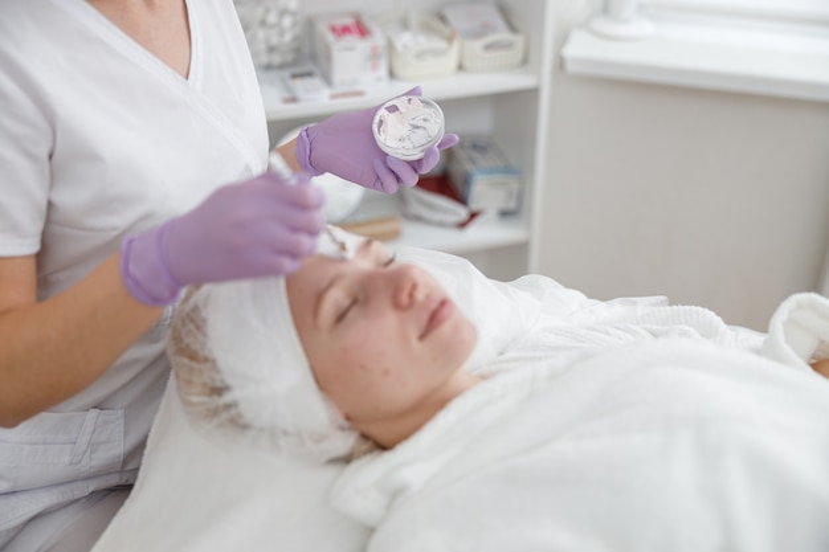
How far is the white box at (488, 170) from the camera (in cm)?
241.6
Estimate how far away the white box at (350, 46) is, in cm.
216.4
